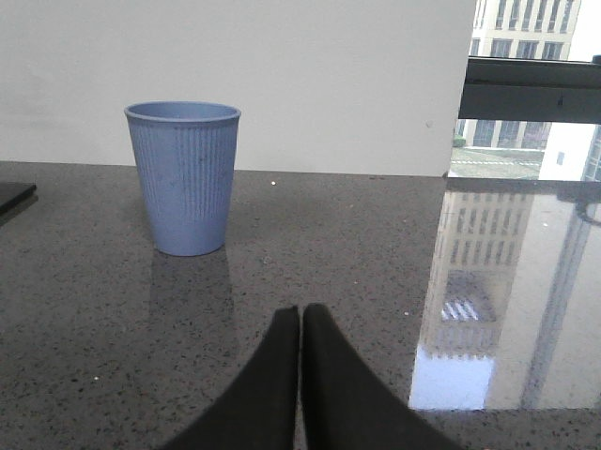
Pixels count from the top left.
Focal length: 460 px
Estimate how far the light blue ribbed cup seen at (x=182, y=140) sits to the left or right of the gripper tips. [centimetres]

8cm to the left

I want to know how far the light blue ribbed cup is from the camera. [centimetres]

31cm

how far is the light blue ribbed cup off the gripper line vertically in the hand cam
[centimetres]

1cm up

